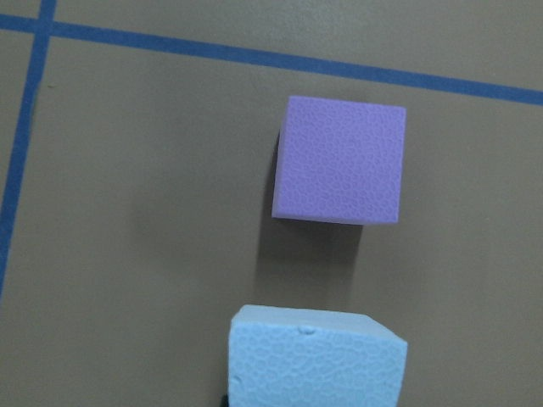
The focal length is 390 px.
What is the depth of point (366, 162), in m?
0.201
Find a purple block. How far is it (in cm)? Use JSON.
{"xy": [338, 175], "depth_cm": 20.0}
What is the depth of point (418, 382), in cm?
25.6
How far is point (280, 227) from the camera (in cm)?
25.8
